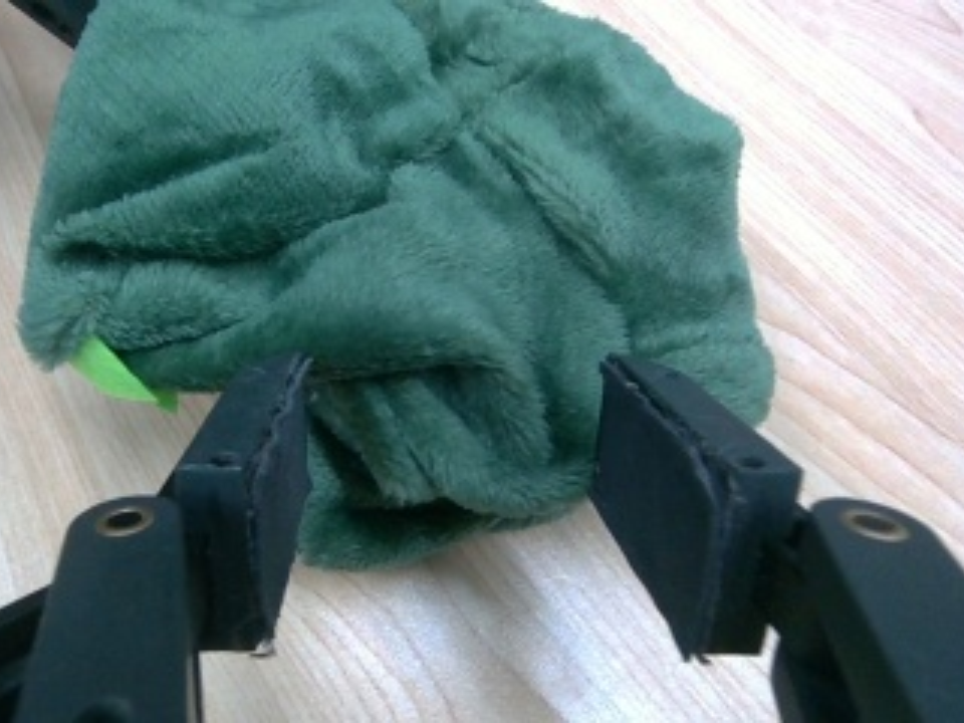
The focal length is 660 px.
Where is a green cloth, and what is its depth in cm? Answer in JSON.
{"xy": [399, 188], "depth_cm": 12.6}
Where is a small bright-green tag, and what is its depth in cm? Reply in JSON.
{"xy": [97, 363], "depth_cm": 12.4}
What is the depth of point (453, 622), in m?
0.138
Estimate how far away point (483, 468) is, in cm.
11.1
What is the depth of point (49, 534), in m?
0.144
